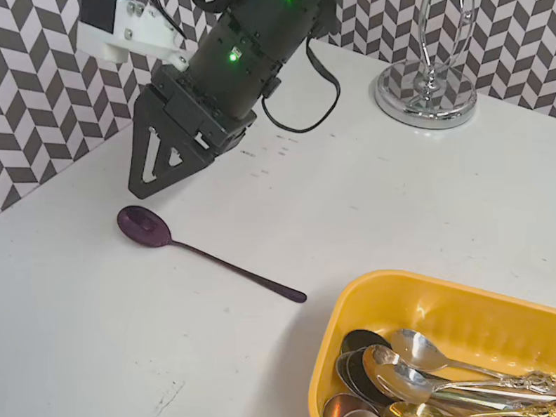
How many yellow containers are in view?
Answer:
Just one
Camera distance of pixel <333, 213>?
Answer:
About 20.7 inches.
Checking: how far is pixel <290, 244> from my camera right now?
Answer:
Maybe 19.4 inches.
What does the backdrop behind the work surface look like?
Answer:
It has a geometric pattern in dark grey and white.
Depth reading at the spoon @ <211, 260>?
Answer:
It's 18.9 inches away.
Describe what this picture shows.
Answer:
A black robot gripper is above a white surface with a dark purple spoon lying on it, near a yellow container of cutlery and a shiny metal stand.
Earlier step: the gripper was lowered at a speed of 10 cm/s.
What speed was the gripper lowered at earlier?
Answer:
10 cm/s
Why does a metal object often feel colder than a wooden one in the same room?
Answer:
Metal conducts heat away from your skin faster than wood does.
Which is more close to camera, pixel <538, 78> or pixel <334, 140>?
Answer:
Pixel <334, 140>, it seems.
